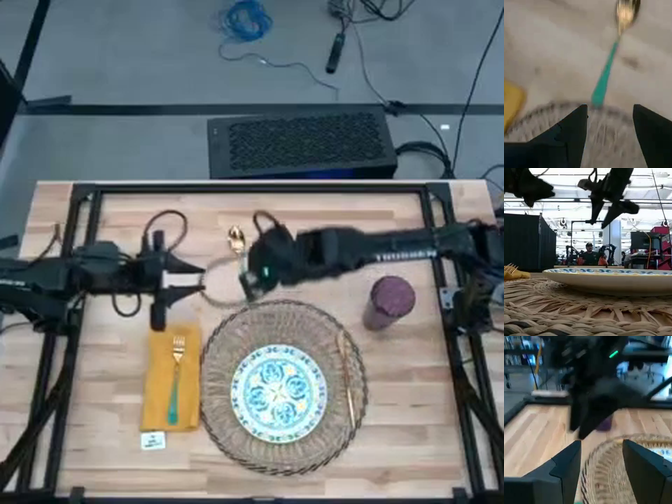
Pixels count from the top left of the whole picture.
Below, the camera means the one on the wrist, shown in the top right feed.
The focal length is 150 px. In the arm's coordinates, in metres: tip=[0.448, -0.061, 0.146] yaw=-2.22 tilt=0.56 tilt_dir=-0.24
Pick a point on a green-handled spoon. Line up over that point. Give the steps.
Green-handled spoon: at (609, 65)
Spot straight below the gripper: (624, 108)
Error right in the picture: about -0.022 m
Error up in the picture: about 0.072 m
Picture right, in the arm's axes = (cos(yaw), sin(yaw)) = (cos(-2.22), sin(-2.22)) = (-0.605, -0.797)
Picture up, in the arm's axes = (-sin(yaw), cos(yaw)) = (0.797, -0.605)
Move = error right * picture right + error up * picture up = -0.022 * (-0.605, -0.797) + 0.072 * (0.797, -0.605) = (0.071, -0.026) m
Goal = tip + move = (0.448, -0.061) + (0.071, -0.026) = (0.519, -0.087) m
Length of the move = sqrt(0.071^2 + (-0.026)^2) = 0.076 m
Lined up to begin with (within 0.02 m)? 0.076 >= 0.02, so no
